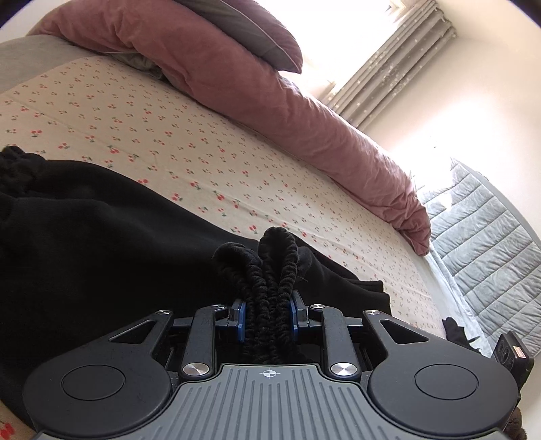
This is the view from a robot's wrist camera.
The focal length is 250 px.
**Question:** Can you tell me which is farther away, the spot at pixel x=108, y=69 or the grey quilted cover seen at x=484, y=254?
**Answer:** the grey quilted cover seen at x=484, y=254

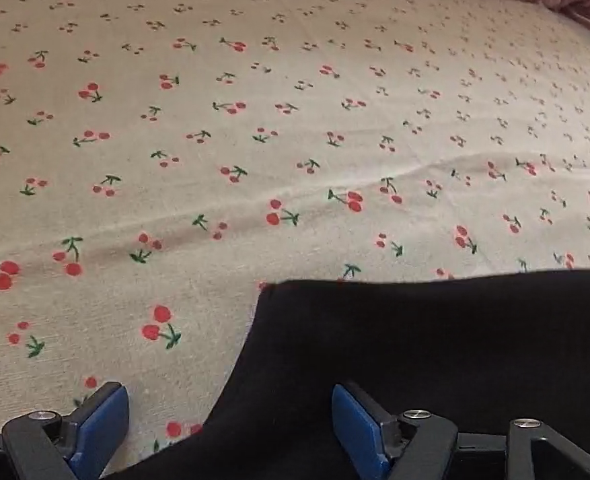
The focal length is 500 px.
**Question:** Can you tell me which is farther away, the spot at pixel x=416, y=351 or the cherry-print bedsheet seen at x=101, y=142?
**Answer:** the cherry-print bedsheet seen at x=101, y=142

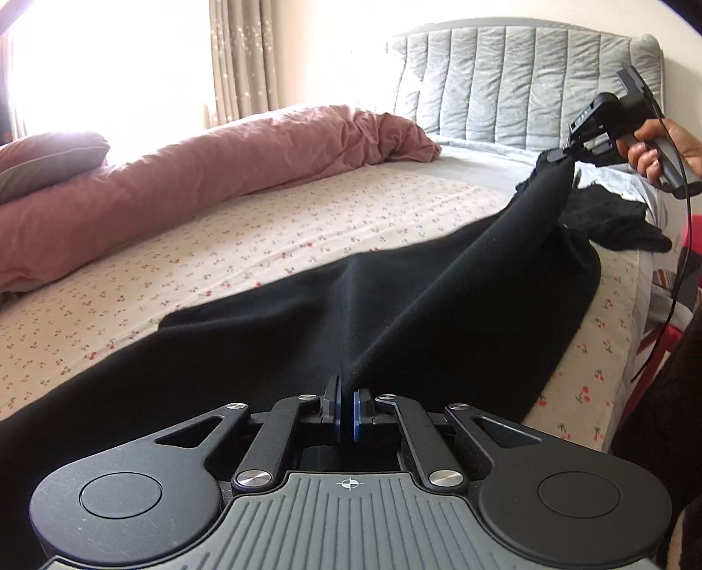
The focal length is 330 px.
**Question:** Can you tell me which is farther away, the grey padded headboard seen at x=527, y=87 or the cherry-print sheet seen at x=263, y=232?
**Answer:** the grey padded headboard

